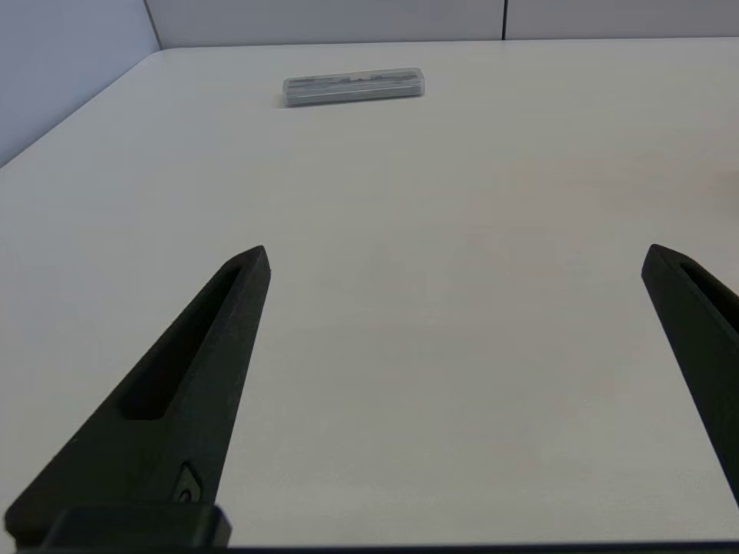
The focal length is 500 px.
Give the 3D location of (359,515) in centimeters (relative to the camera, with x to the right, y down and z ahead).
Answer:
(-0.3, 8.4, 17.4)

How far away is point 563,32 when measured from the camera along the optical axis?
1.839 feet

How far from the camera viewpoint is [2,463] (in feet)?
0.68

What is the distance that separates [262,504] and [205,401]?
0.12 meters

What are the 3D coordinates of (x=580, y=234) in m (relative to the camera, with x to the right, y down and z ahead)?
(0.124, -0.025, 0.280)

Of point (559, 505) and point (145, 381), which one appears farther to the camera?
point (559, 505)

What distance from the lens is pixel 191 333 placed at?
0.308ft

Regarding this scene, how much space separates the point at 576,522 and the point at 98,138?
0.45 metres

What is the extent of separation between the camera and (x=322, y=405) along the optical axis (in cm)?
21.1

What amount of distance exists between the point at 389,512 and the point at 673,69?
1.677ft

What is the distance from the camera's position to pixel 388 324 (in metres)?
0.24

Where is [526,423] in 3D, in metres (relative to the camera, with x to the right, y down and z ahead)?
(0.063, 0.059, 0.193)

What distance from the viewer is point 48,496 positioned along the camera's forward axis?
65mm

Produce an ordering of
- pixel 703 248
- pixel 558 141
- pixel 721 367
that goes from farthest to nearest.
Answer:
pixel 558 141
pixel 703 248
pixel 721 367

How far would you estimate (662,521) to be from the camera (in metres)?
0.16

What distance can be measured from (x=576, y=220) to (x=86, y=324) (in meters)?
0.27

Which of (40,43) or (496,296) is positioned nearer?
(496,296)

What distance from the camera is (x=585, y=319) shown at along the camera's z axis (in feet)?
0.75

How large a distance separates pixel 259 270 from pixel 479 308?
5.97 inches

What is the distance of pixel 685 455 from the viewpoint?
0.17 m

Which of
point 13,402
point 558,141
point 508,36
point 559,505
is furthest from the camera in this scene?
point 508,36

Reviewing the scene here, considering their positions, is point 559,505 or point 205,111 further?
point 205,111

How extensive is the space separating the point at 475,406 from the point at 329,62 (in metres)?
0.45
